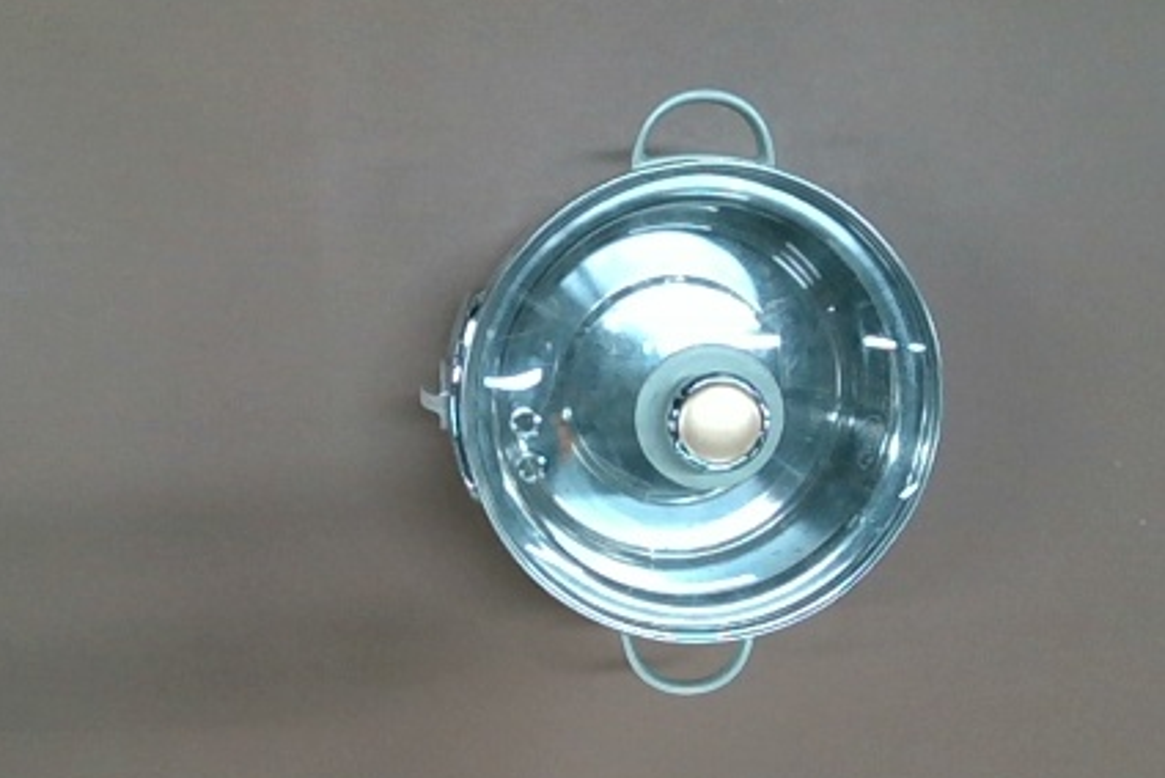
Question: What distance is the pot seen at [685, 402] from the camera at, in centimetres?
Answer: I'd estimate 48.0 cm.

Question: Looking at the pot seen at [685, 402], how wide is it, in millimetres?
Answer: About 239 mm.

